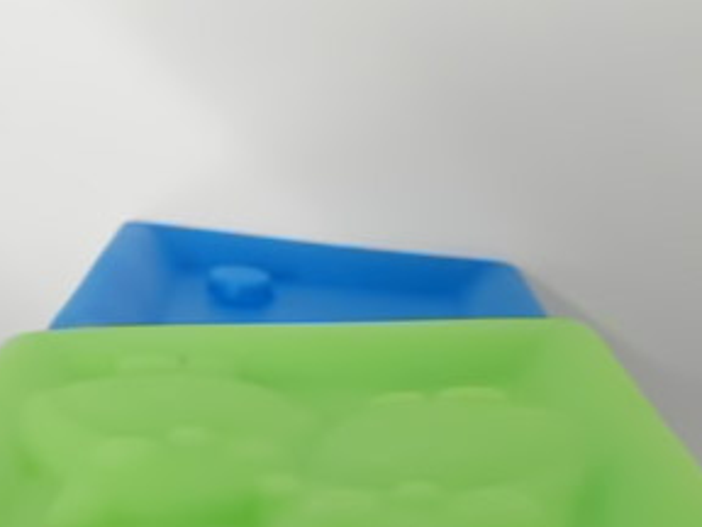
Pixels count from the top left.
If I'm looking through this camera, how far away is the blue cube @ [288, 281]? No need to be exact. Tell me briefly. Answer: It's roughly 15 cm from the lens.
Would the surface at [247, 345] be farther from the viewpoint than the pale tabletop @ [313, 32]? (yes/no) Answer: No
What's the additional depth of the surface at [71, 91] compared with the surface at [283, 357]? No need to be exact. Tell me briefly. Answer: Looks like 6 cm.
How far is the surface at [613, 169] from where the picture was taken? No need to be exact. Tell me briefly. Answer: 16 cm or so.
What depth does the camera see the surface at [322, 293] at? No need to be exact. Tell me briefly. Answer: Somewhere near 15 cm.
